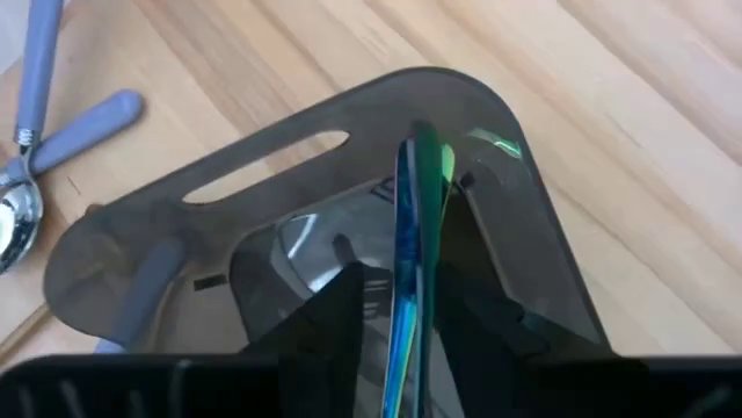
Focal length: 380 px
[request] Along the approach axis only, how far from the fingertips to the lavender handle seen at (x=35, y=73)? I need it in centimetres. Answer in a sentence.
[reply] For the fingertips to be even with the lavender handle seen at (x=35, y=73), the arm must advance 10.9cm.
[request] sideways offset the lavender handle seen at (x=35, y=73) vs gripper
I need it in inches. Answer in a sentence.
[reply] With respect to the gripper tips, the lateral displacement of the lavender handle seen at (x=35, y=73) is 7.2in to the left.
